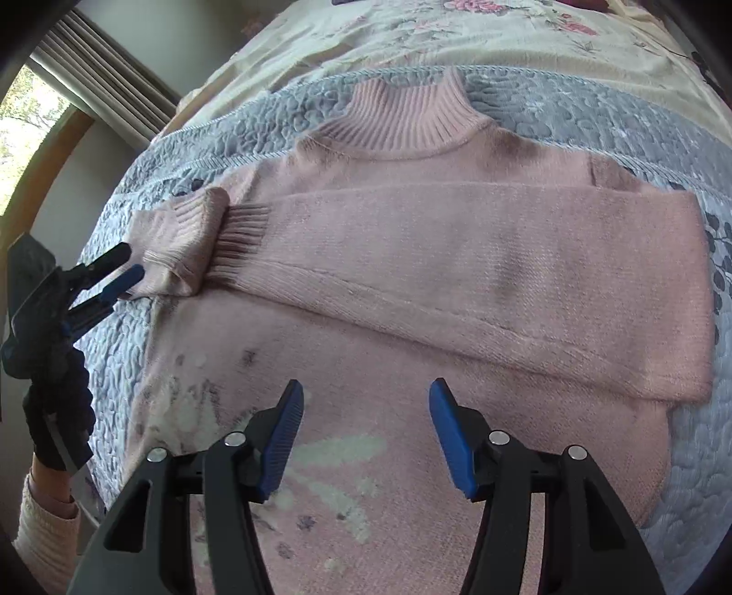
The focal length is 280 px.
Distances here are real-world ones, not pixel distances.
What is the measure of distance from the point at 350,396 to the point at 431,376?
0.05m

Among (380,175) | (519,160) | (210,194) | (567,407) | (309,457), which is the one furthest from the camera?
(210,194)

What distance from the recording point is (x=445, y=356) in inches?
6.05

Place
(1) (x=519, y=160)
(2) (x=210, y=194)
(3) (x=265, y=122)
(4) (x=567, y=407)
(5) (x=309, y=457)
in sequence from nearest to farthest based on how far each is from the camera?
(4) (x=567, y=407) → (5) (x=309, y=457) → (1) (x=519, y=160) → (2) (x=210, y=194) → (3) (x=265, y=122)

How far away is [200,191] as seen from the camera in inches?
12.55

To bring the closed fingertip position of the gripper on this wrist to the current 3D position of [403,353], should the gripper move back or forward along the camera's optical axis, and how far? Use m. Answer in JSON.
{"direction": "forward", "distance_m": 0.034}

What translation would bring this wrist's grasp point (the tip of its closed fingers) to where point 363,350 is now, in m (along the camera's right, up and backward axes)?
(-0.003, 0.012, -0.043)

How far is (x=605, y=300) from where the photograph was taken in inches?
4.73

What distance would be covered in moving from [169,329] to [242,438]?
0.754 ft

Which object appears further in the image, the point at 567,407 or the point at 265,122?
the point at 265,122

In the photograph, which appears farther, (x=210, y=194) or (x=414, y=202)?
(x=210, y=194)

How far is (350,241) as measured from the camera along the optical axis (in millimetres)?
208

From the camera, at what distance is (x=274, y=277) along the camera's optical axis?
0.22m

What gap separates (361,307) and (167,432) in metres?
0.21

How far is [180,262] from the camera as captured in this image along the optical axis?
0.776ft

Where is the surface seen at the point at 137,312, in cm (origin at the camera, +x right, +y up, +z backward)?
(-29.5, -0.1, -27.4)

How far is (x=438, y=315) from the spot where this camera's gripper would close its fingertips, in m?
0.06

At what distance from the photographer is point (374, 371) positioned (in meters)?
0.17

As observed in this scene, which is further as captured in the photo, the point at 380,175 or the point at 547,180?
the point at 380,175

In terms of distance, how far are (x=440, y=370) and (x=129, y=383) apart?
334 mm

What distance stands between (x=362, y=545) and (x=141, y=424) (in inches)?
9.59

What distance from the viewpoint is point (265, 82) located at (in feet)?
1.25

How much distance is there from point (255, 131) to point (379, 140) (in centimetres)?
20.7

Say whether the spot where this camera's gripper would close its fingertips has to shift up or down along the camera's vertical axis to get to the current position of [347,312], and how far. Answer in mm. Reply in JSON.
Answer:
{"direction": "up", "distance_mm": 36}

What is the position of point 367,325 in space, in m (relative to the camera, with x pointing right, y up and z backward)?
(0.001, -0.009, -0.177)

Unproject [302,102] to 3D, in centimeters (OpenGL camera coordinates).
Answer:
(-8.8, 28.5, -29.8)

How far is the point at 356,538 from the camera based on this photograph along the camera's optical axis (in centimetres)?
12.6
